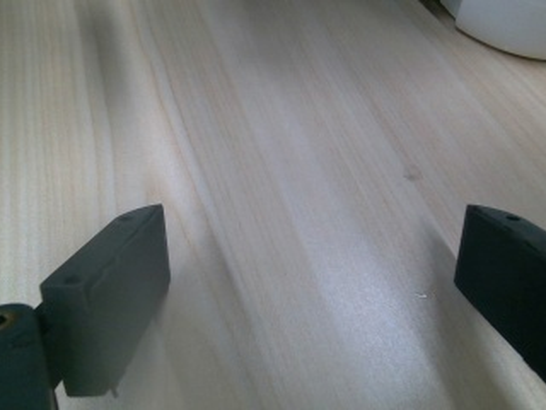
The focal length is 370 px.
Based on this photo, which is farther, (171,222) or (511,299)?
(171,222)

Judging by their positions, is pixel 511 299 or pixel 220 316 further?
pixel 220 316

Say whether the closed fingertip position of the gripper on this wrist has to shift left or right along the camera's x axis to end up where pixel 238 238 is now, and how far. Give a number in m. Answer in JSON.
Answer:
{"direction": "left", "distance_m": 0.021}

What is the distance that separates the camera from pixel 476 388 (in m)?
0.087

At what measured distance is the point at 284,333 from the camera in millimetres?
94

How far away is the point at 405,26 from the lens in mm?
153

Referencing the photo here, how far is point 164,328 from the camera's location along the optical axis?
0.314 feet

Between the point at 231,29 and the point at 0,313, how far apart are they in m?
0.135

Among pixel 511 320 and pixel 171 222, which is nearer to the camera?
pixel 511 320

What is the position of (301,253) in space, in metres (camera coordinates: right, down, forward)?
(0.008, 0.014, 0.105)

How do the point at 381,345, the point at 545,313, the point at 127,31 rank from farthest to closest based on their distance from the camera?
the point at 127,31 → the point at 381,345 → the point at 545,313

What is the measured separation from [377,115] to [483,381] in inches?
3.39

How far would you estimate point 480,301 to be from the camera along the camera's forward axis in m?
0.080

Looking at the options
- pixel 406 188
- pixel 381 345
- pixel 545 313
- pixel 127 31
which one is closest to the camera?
pixel 545 313

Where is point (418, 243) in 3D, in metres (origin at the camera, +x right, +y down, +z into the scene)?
(0.042, 0.011, 0.106)

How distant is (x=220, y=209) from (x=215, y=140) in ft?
0.087

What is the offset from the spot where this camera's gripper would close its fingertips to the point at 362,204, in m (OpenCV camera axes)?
(0.017, -0.009, 0.000)

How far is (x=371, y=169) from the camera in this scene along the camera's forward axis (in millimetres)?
118

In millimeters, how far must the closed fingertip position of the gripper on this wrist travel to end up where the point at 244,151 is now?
35

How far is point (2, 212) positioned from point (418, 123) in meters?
0.138

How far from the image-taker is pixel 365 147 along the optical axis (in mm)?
123

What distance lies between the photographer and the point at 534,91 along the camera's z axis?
134 millimetres

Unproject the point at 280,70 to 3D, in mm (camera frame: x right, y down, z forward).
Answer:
(3, -51, 141)

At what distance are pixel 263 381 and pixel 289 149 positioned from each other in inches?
2.77

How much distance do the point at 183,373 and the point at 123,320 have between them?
3.3 centimetres

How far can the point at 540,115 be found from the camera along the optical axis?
12.8cm

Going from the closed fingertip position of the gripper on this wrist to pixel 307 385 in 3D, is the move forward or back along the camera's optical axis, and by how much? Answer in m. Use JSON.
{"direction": "back", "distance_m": 0.024}
